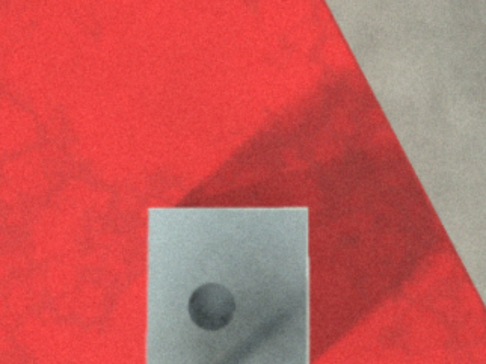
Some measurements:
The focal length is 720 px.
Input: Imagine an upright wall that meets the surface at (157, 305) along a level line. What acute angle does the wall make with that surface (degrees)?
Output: 90 degrees
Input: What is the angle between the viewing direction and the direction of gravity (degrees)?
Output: 2 degrees
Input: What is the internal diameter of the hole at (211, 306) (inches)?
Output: 0.5 inches
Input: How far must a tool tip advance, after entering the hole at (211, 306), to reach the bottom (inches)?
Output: 1.0 inches
